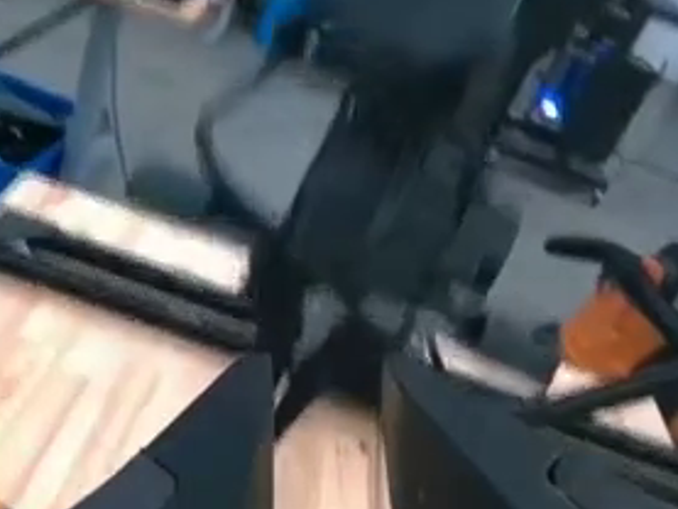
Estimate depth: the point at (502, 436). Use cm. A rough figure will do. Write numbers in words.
Eight centimetres.
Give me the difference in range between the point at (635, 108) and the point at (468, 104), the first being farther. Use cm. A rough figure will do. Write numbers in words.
Three hundred sixty centimetres.
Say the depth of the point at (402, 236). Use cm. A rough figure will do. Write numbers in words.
Twenty-eight centimetres.
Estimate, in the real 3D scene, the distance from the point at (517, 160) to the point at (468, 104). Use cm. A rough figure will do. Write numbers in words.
Three hundred eighty-five centimetres.
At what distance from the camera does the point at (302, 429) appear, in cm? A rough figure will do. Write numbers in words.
Sixty-eight centimetres.
